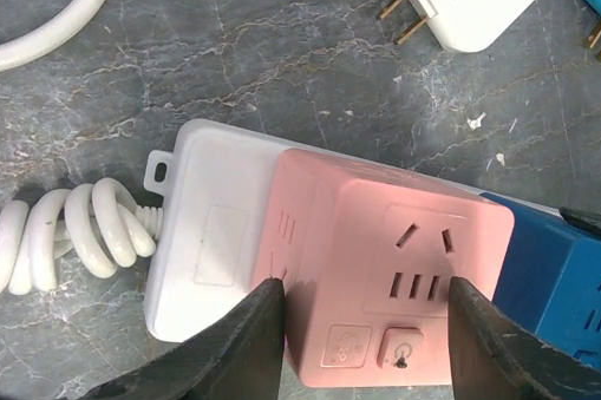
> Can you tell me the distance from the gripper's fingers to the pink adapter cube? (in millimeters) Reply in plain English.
23 millimetres away.
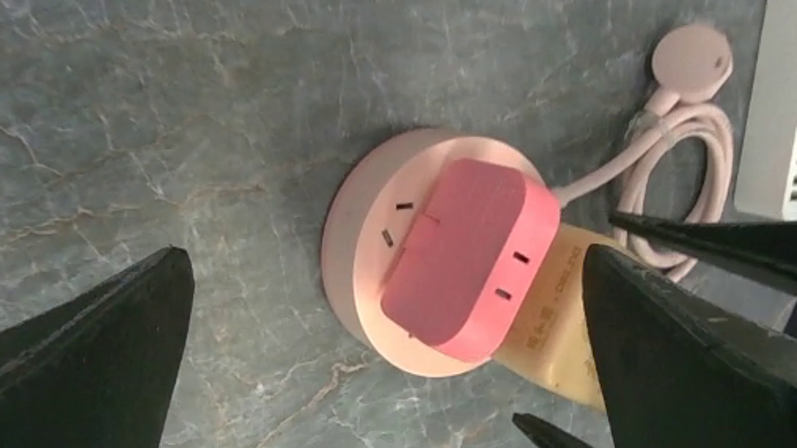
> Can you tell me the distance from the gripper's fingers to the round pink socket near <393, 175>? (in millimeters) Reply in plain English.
99 millimetres away.
